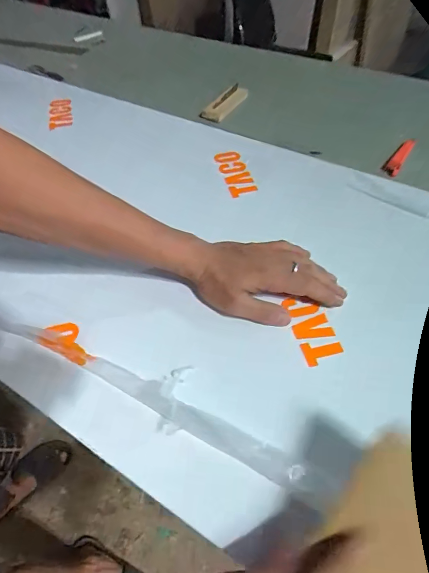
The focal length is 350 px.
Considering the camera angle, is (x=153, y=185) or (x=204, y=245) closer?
(x=204, y=245)

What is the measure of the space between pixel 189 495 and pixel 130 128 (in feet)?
2.378

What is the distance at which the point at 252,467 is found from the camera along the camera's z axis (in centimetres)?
29.7

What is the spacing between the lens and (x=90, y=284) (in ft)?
1.375

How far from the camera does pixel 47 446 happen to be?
115.1 cm

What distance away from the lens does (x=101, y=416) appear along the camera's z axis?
331mm

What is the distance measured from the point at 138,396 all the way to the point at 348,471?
0.195 metres

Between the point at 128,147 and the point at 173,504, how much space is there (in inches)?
29.30

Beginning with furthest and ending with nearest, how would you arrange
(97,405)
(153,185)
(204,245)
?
(153,185) > (204,245) > (97,405)

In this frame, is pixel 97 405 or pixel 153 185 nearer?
pixel 97 405

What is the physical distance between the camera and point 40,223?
0.304 metres

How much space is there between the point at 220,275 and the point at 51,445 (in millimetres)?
1105

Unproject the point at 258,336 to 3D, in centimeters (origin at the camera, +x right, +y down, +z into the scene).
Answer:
(4.7, 5.4, 37.3)

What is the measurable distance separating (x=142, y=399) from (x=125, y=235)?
159 millimetres

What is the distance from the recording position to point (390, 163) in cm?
60.1

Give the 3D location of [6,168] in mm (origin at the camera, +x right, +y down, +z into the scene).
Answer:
(-161, -91, 268)

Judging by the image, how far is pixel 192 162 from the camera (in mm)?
745

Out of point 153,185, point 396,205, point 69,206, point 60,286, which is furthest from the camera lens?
point 153,185

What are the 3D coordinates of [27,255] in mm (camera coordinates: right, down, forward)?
(-249, -41, 460)

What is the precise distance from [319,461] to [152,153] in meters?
0.702

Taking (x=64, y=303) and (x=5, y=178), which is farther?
(x=64, y=303)

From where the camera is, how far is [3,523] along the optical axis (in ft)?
3.206

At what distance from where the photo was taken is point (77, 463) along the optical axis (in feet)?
3.747
